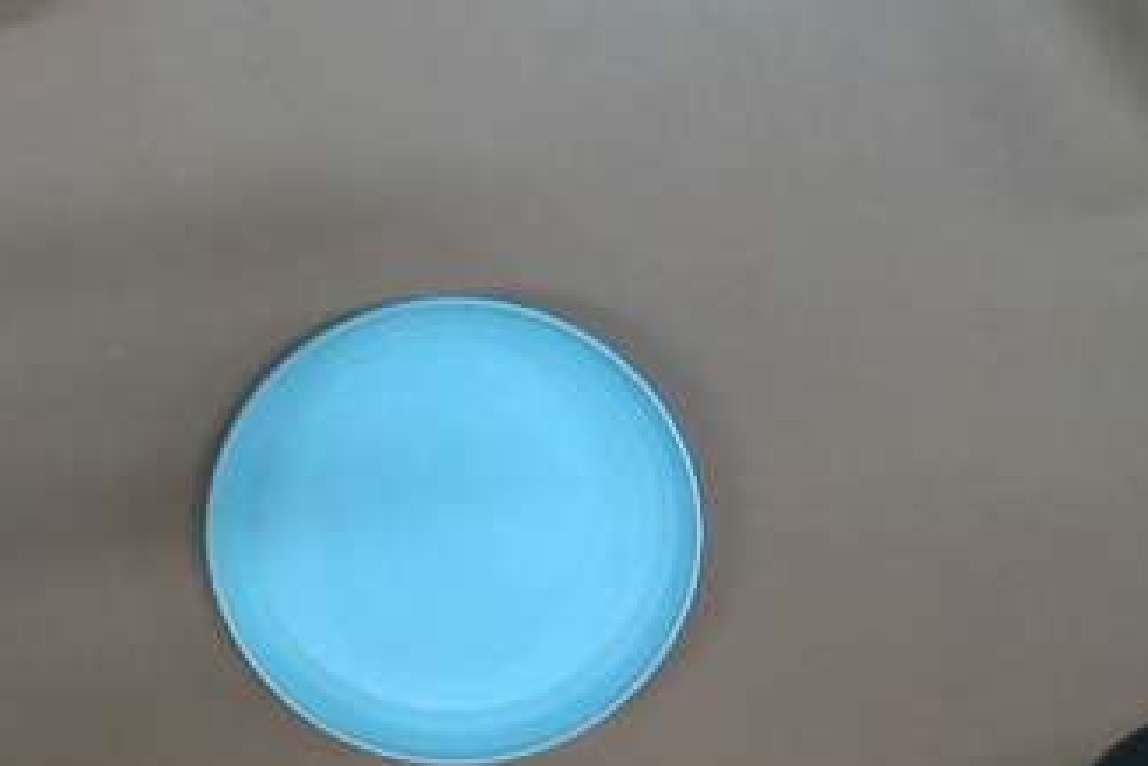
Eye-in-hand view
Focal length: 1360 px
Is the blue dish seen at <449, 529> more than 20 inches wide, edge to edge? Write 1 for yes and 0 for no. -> 0
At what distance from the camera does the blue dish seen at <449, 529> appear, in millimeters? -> Approximately 572 millimeters.
